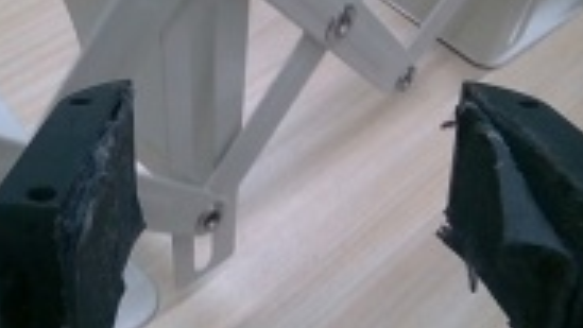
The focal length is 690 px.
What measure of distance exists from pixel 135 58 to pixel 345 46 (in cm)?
6.9

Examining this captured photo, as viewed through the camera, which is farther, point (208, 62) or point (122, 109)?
point (208, 62)

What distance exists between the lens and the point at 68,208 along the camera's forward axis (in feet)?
0.245

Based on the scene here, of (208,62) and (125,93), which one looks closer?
(125,93)

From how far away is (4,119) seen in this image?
0.872ft

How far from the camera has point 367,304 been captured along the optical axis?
236mm

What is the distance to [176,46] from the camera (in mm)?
134

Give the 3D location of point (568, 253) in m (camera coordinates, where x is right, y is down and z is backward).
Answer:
(0.029, 0.009, -0.076)

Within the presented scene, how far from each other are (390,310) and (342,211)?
40 millimetres

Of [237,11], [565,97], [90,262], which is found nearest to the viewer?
[90,262]

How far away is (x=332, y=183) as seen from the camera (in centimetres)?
26.4

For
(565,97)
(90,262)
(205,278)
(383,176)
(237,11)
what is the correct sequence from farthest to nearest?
1. (565,97)
2. (383,176)
3. (205,278)
4. (237,11)
5. (90,262)

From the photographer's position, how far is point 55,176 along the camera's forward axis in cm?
7.7

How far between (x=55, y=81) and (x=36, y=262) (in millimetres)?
223

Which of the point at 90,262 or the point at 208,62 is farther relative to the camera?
the point at 208,62

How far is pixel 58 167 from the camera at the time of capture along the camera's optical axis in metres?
0.079

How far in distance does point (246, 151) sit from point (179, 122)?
0.086 feet

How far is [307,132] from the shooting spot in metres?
0.278

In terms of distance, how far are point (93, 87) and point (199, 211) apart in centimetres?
7.6

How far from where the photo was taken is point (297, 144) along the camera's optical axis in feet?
0.899

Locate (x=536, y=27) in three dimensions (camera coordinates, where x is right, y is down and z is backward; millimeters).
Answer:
(114, -65, -329)

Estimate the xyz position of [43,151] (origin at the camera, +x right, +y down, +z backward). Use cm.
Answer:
(-3.0, -0.2, -8.2)
